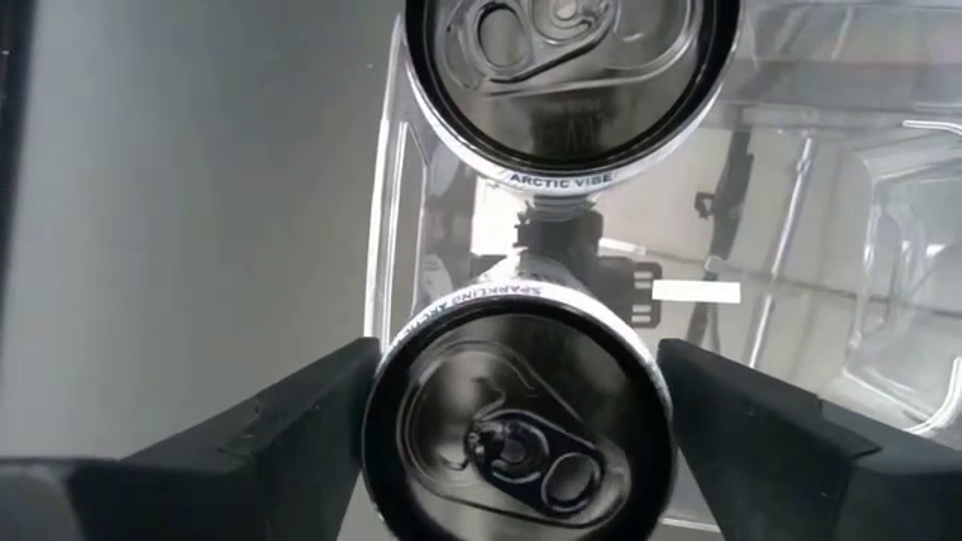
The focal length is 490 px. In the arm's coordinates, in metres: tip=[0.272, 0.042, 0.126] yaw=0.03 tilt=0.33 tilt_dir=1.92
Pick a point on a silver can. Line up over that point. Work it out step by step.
Silver can: pixel (516, 426)
Spot straight below the gripper: (530, 360)
Gap right in the image ≈ -0.001 m
Gap up in the image ≈ -0.007 m
Image right, in the arm's axes = (cos(yaw), sin(yaw)) = (cos(0.03), sin(0.03)) = (1.000, 0.030)
Image up, in the arm's axes = (-sin(yaw), cos(yaw)) = (-0.030, 1.000)
Move = gap right * image right + gap up * image up = -0.001 * (1.000, 0.030) + (-0.007) * (-0.030, 1.000) = (-0.001, -0.007) m
Goal = tip + move = (0.272, 0.042) + (-0.001, -0.007) = (0.271, 0.035) m
Length of the move = sqrt((-0.001)^2 + (-0.007)^2) = 0.007 m
Lined up already (within 0.02 m)? 0.007 < 0.02, so yes
